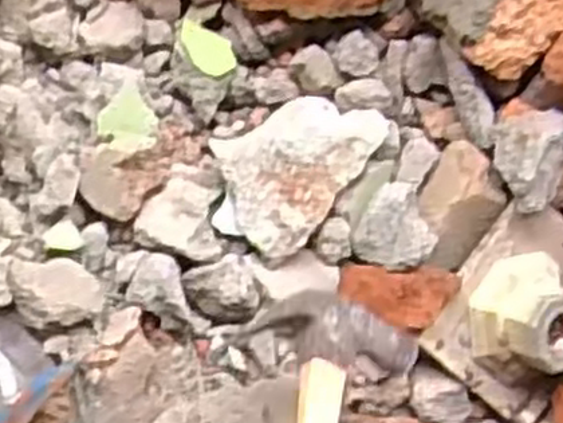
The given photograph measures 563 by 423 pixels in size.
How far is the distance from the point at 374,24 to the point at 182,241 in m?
0.206

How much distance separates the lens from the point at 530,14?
24.90 inches

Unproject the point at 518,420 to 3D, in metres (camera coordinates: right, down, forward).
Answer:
(0.166, 0.146, 0.675)

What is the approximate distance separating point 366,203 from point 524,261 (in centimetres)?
11.4

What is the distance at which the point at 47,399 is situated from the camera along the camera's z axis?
2.015 ft

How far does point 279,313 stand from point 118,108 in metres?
0.194

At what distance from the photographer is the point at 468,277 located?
648 mm

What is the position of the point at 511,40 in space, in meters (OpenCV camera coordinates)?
(0.153, -0.113, 0.637)

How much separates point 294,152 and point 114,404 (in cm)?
19.6

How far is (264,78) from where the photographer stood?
0.673 meters

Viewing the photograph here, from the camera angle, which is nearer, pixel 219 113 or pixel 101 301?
pixel 101 301

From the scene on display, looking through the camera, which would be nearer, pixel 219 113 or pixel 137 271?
pixel 137 271

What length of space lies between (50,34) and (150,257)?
0.524 ft

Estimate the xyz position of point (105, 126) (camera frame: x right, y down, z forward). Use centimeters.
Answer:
(-11.3, -5.5, 64.1)

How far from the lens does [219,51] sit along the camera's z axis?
667 millimetres

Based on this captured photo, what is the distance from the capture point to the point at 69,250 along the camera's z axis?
61.3 centimetres

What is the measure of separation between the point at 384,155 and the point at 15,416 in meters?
0.290

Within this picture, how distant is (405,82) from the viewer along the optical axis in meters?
0.677

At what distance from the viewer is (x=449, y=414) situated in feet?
2.177

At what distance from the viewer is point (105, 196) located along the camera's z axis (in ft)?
1.998
